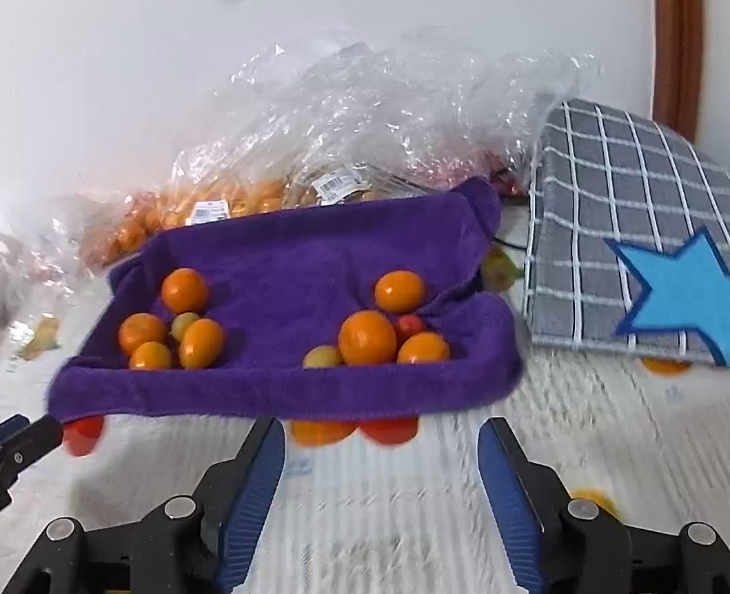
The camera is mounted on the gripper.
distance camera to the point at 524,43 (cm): 45.6
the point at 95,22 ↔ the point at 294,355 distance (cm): 54.3
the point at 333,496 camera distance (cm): 22.0
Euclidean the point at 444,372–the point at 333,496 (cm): 9.5
